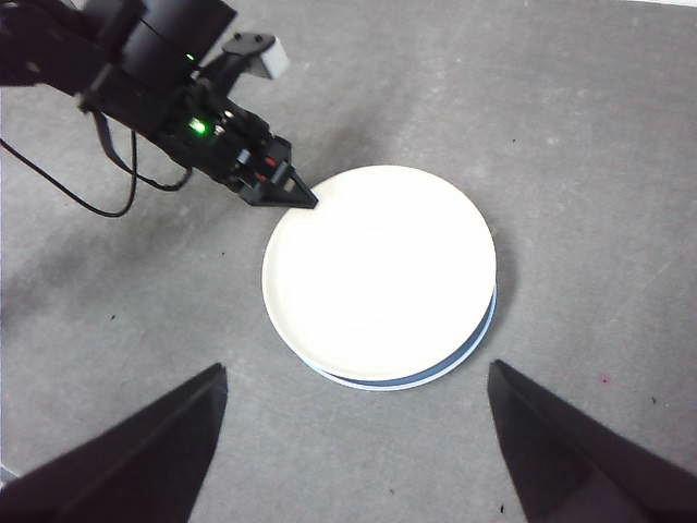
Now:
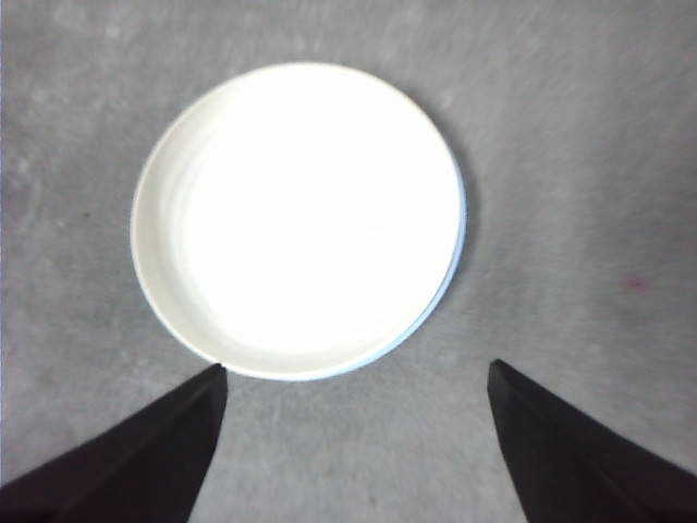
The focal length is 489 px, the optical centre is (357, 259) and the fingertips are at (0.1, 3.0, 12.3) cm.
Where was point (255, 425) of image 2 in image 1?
[315, 421]
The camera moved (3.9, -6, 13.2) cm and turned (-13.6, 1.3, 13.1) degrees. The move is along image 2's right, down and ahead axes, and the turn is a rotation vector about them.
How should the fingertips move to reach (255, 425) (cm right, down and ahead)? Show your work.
In image 1: (315, 421)
Lens distortion: small
Without the rotation = (315, 421) rotated by (13.6, -1.3, -13.1) degrees = (329, 307)
Parallax in y = 307 - 425 = -118 px
Pixels from centre = 307 - 259 = 48 px
Depth = (focal length * move down - pixels from centre * move ahead) / parallax = (489 * (-6) - 48 * 13.2) / (-118) = (-2934 - 633.6) / (-118) = -3567.6 / (-118) = 30.2 cm
Right of the camera = (x - centre x) * depth / focal length = (255 - 357) * 30.2 / 489 = -6.3 cm
Down from the camera = (y - centre y) * depth / focal length = (425 - 259) * 30.2 / 489 = 10.3 cm
From the fingertips = (right, down, depth) - fingertips = (-6.3, 10.3, 30.2) - (0.1, 3.0, 12.3) = (-6.4, 7.3, 17.9) cm
Between the fingers? no
